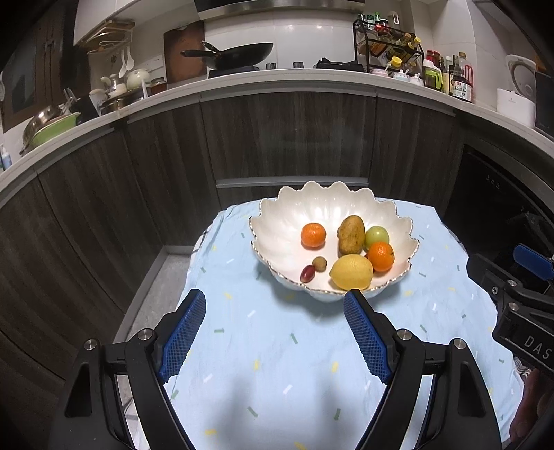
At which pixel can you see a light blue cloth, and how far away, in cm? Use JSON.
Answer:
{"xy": [270, 346], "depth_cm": 24.7}

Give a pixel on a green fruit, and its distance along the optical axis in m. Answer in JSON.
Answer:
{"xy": [377, 235], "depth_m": 0.334}

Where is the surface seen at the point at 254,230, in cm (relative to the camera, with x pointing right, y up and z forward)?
(-3.4, 0.9, 34.1)

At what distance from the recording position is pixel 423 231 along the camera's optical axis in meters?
0.396

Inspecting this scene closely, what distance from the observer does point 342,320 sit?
0.271 metres

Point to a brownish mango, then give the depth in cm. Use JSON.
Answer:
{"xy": [351, 234], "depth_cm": 33.9}

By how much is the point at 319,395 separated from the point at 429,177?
865 millimetres

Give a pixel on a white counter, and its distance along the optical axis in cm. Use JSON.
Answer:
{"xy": [242, 83], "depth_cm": 52.6}

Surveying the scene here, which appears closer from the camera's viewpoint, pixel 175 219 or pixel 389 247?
pixel 389 247

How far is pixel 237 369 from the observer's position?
8.73 inches

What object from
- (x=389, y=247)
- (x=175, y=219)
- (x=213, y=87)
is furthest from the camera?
(x=175, y=219)

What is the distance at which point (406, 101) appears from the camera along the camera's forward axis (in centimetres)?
51.1

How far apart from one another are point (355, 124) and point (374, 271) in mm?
523

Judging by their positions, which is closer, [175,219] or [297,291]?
[297,291]

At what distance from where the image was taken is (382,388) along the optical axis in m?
0.183

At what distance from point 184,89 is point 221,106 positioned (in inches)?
5.80

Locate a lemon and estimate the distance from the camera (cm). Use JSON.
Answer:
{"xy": [351, 272], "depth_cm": 27.3}

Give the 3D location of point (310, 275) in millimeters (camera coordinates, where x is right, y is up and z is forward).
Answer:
(53, -61, 316)

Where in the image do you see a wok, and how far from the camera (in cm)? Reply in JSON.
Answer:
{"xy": [235, 55], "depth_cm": 61.4}

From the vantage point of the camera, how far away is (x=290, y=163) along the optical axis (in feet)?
2.358

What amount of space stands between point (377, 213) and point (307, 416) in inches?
14.70

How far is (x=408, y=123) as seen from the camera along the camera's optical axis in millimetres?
562

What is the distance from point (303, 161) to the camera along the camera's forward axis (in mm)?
712
